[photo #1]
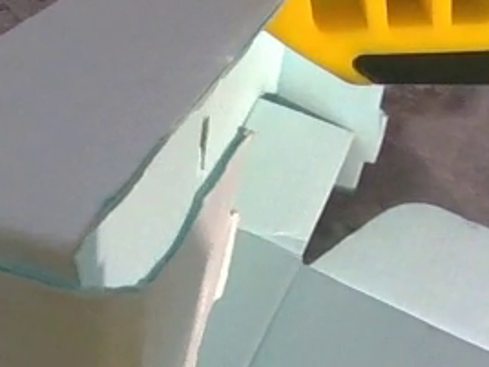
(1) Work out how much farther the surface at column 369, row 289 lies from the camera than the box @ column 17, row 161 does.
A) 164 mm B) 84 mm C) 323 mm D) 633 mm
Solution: A
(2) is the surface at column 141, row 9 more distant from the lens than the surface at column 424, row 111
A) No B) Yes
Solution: A
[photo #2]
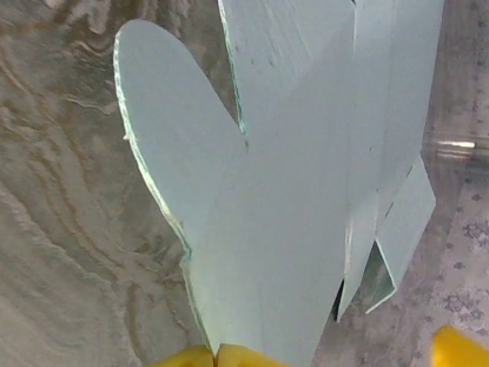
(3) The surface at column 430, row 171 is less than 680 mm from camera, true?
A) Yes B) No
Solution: A
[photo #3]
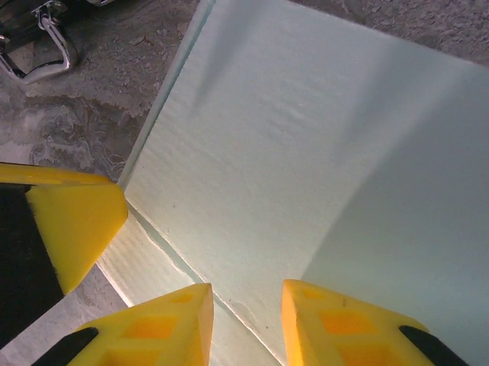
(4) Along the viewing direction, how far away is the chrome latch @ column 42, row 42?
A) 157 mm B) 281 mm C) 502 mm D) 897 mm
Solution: B
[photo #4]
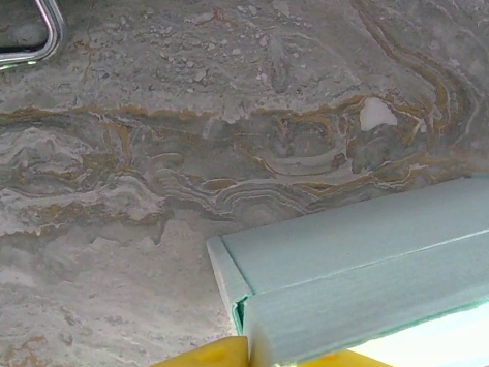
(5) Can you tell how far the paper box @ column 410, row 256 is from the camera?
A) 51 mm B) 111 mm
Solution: B
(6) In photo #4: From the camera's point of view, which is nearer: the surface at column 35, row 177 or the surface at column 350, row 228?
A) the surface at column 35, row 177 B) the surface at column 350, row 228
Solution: B
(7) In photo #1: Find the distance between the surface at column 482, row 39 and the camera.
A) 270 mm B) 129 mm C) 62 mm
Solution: B
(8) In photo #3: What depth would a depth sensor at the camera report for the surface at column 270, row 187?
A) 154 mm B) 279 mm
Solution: A
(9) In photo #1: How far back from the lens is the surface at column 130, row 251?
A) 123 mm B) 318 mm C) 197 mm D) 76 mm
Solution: D
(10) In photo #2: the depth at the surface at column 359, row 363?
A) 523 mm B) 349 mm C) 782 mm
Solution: B
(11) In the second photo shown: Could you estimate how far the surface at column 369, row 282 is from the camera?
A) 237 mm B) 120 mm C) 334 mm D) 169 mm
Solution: C
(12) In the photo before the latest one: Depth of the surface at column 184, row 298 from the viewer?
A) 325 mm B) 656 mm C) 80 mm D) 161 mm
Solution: C
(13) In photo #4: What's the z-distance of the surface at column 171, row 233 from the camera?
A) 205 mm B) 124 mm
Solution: A
